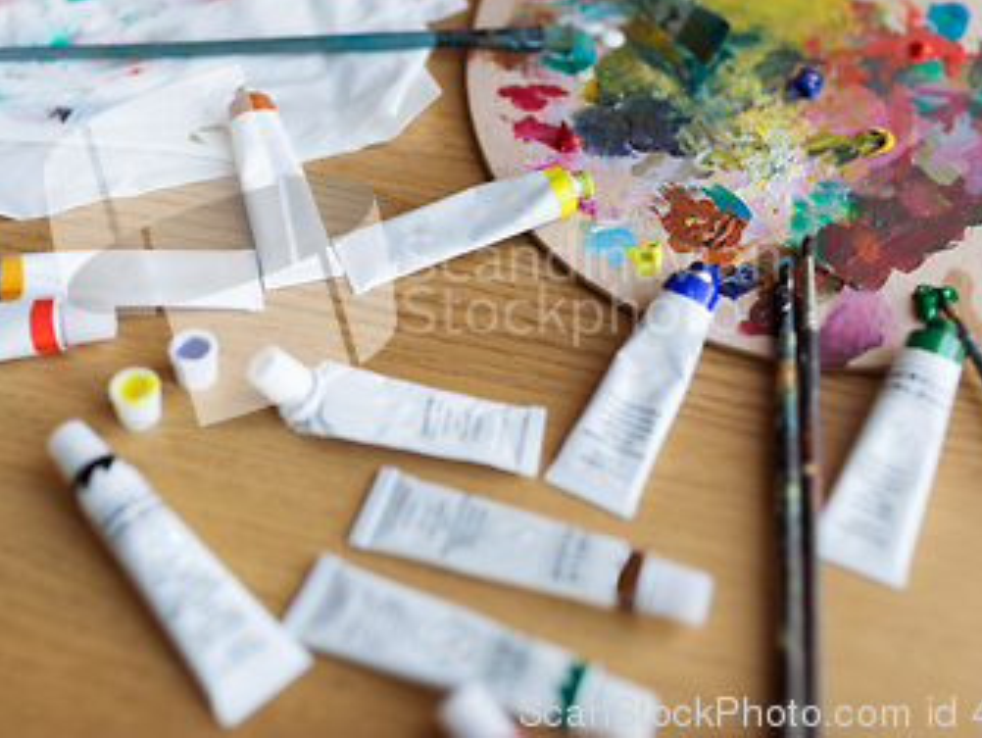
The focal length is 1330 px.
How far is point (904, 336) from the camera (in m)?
0.38
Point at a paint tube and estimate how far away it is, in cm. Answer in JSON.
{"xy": [524, 551], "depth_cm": 33.3}
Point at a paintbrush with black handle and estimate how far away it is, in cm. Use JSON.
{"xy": [810, 454], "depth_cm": 35.0}
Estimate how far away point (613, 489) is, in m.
0.35
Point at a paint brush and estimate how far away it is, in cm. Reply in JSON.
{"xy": [313, 42], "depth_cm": 45.2}
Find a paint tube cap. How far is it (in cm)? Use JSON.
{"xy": [613, 698], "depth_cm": 30.8}
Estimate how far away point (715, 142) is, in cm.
42.6
